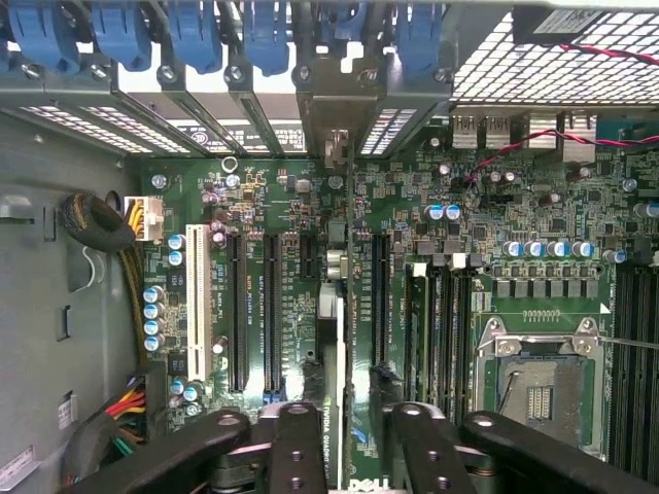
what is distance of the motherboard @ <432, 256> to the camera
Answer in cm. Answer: 21.6 centimetres
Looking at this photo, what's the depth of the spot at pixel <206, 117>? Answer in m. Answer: 0.155 metres
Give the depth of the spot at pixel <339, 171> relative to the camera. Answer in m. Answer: 0.230 metres
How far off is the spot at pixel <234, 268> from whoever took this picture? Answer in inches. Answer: 9.1 inches
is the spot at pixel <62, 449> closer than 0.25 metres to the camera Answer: yes
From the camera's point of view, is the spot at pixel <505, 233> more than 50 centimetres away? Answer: no
